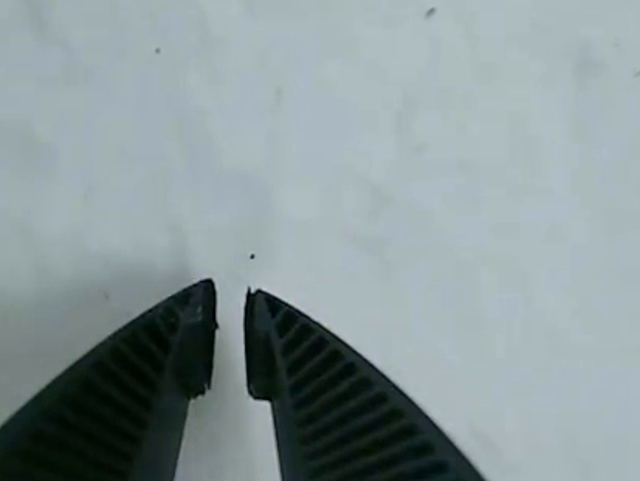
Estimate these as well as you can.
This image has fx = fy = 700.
**Question:** Farther one, pixel (x=53, y=408) or pixel (x=230, y=48)?
**Answer:** pixel (x=230, y=48)

**Question:** Has pixel (x=76, y=0) got more than 37 cm of space between it and the camera? (Y/N)
**Answer:** N.

**Question:** Distance of pixel (x=631, y=241) relative to pixel (x=182, y=159), in centimeters? Number only.
**Answer:** 12.8

**Question:** Please report the distance between the lens and pixel (x=22, y=186). Report lengths in centimeters. Number only.
**Answer:** 16.6

**Question:** Distance of pixel (x=182, y=159) from the lens, in centimeters? Number only.
**Answer:** 17.8

